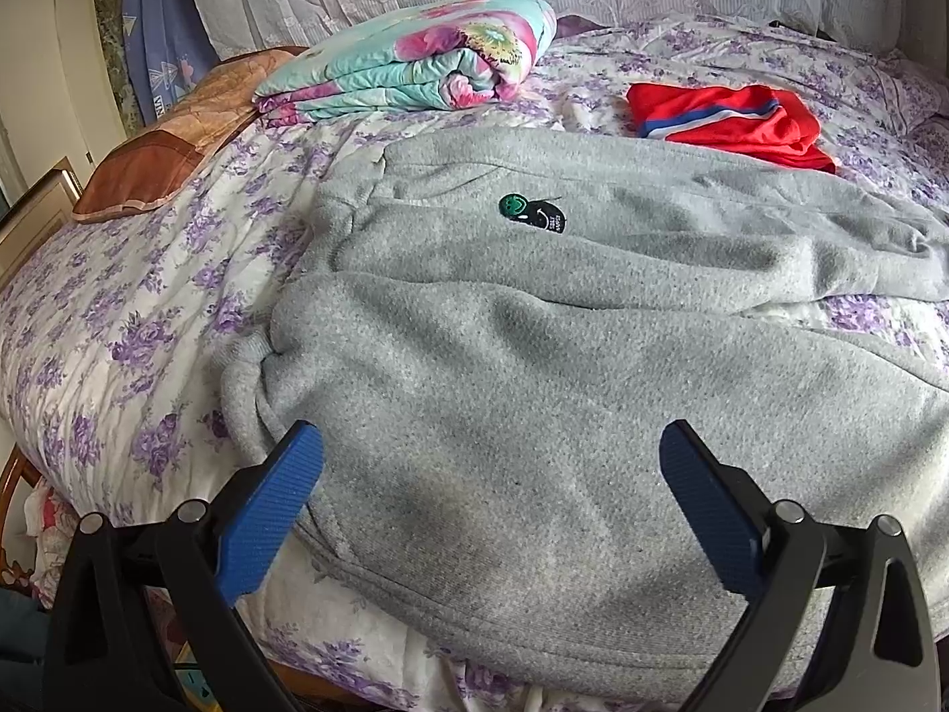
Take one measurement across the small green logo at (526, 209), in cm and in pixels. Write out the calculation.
Real span ≈ 4.9 cm
Endpoints: (499, 202), (565, 220)
Span in pixels = sqrt((565 - 499)^2 + (220 - 202)^2) = 68 px
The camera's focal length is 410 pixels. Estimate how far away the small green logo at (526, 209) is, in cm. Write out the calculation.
Depth = focal length * real span / span in pixels = 410 * 4.9 / 68 = 29.5 cm
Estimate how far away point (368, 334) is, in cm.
18.1
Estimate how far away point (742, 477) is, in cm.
7.5
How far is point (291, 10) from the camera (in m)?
0.708
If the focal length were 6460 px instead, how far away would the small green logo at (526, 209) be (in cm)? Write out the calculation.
Depth = focal length * real span / span in pixels = 6460 * 4.9 / 68 = 465.5 cm
